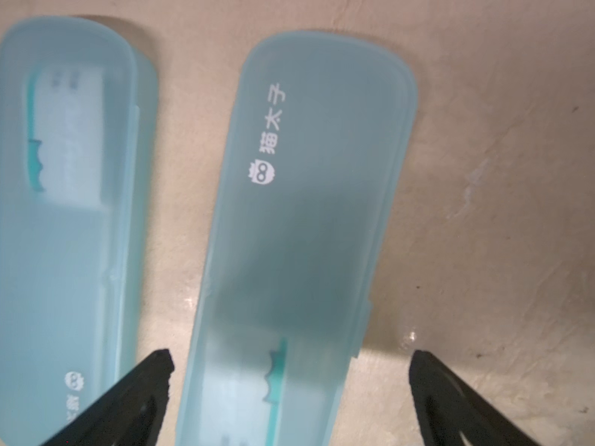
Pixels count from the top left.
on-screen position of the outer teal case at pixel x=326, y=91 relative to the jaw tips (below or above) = above
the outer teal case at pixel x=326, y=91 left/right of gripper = right
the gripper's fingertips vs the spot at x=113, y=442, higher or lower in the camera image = higher
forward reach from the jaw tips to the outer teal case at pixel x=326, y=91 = 7.1 cm
